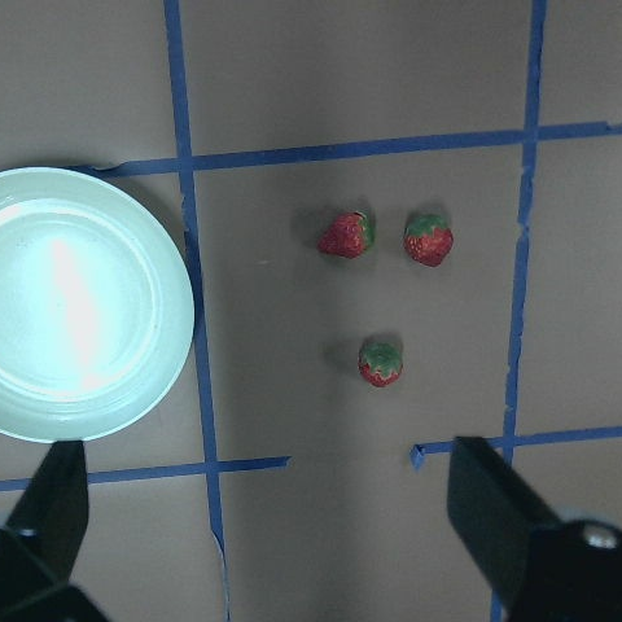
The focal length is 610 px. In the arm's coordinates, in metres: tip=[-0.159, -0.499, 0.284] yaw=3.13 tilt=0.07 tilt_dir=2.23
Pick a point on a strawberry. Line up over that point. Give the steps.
Strawberry: pixel (429, 239)
Spot straight below the gripper: (229, 259)
Error right in the picture ≈ 0.134 m
Error up in the picture ≈ 0.016 m
Picture right, in the arm's axes = (cos(yaw), sin(yaw)) = (cos(3.13), sin(3.13)) = (-1.000, 0.012)
Picture up, in the arm's axes = (-sin(yaw), cos(yaw)) = (-0.012, -1.000)
Move = error right × picture right + error up × picture up = 0.134 × (-1.000, 0.012) + 0.016 × (-0.012, -1.000) = (-0.134, -0.014) m
Goal = tip + move = (-0.159, -0.499) + (-0.134, -0.014) = (-0.293, -0.513) m
Length of the move = √((-0.134)² + (-0.014)²) = 0.135 m
Lined up to begin with (within 0.02 m)? 0.135 ≥ 0.02, so no
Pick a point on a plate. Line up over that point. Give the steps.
Plate: pixel (49, 316)
Spot straight below the gripper: (229, 259)
Error right in the picture ≈ -0.130 m
Error up in the picture ≈ -0.039 m
Picture right, in the arm's axes = (cos(yaw), sin(yaw)) = (cos(3.13), sin(3.13)) = (-1.000, 0.012)
Picture up, in the arm's axes = (-sin(yaw), cos(yaw)) = (-0.012, -1.000)
Move = error right × picture right + error up × picture up = -0.130 × (-1.000, 0.012) + (-0.039) × (-0.012, -1.000) = (0.130, 0.037) m
Goal = tip + move = (-0.159, -0.499) + (0.130, 0.037) = (-0.029, -0.462) m
Length of the move = √(0.130² + 0.037²) = 0.135 m
Lined up to begin with (within 0.02 m)? 0.135 ≥ 0.02, so no
